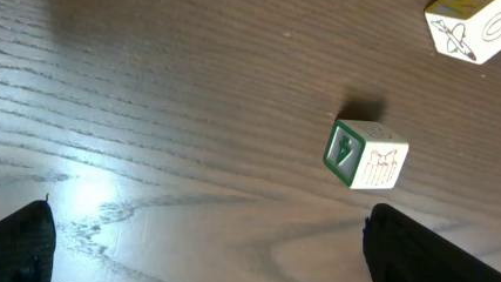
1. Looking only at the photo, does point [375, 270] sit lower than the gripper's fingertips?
Yep.
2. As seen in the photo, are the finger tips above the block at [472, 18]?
Nope.
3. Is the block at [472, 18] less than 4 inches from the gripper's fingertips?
Nope.
